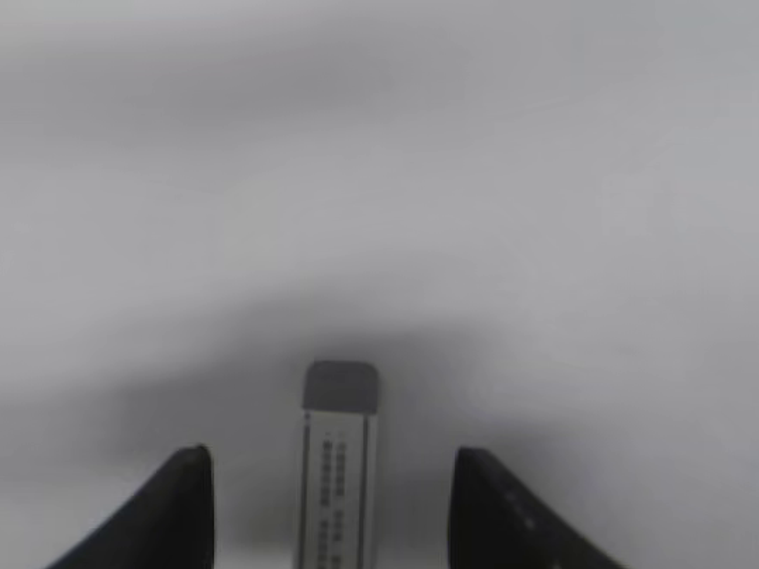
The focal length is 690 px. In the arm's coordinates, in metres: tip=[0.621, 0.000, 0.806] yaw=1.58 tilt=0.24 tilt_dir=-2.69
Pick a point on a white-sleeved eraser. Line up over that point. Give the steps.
White-sleeved eraser: at (338, 527)
Where the gripper would land: (338, 475)
Gap right in the picture ≈ 0.000 m
Gap up in the picture ≈ -0.011 m
Picture right, in the arm's axes = (cos(yaw), sin(yaw)) = (cos(1.58), sin(1.58)) = (-0.009, 1.000)
Picture up, in the arm's axes = (-sin(yaw), cos(yaw)) = (-1.000, -0.009)
Move = gap right × picture right + gap up × picture up = 0.000 × (-0.009, 1.000) + (-0.011) × (-1.000, -0.009) = (0.011, 0.000) m
Target = tip + move = (0.621, 0.000) + (0.011, 0.000) = (0.632, 0.000) m
Distance to move = √(0.011² + 0.000²) = 0.011 m
Lined up already (within 0.02 m)? 0.011 < 0.02, so yes
